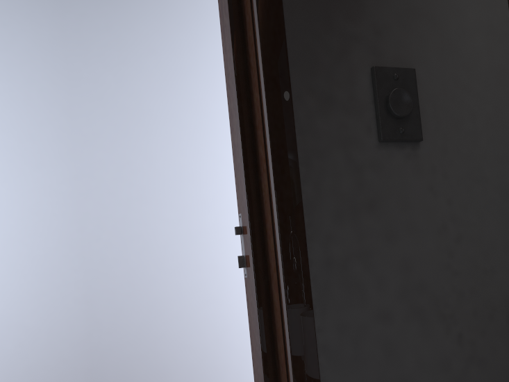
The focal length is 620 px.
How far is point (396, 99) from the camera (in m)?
1.326
